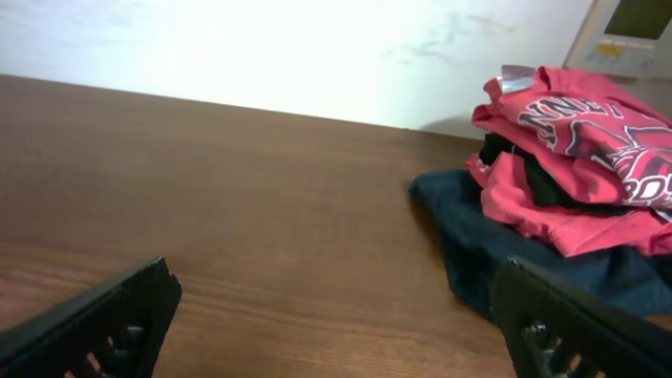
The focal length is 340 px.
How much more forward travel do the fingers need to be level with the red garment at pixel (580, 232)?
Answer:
Around 16.8 centimetres to go.
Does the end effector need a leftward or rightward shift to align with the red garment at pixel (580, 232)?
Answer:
Going by the photo, right.
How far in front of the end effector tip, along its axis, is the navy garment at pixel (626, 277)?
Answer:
About 16.1 centimetres along the axis.
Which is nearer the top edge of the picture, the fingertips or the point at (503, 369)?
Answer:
The fingertips are nearer the top of the picture than the point at (503, 369).
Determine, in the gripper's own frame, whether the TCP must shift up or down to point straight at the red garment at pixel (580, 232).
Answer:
The gripper should go down.
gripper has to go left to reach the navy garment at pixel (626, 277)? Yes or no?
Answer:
no
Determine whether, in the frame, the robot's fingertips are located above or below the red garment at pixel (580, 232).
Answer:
In the frame, the robot's fingertips are below the red garment at pixel (580, 232).
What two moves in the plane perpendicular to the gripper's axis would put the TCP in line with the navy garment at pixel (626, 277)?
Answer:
You'd move 25.0 centimetres right and 11.8 centimetres down.
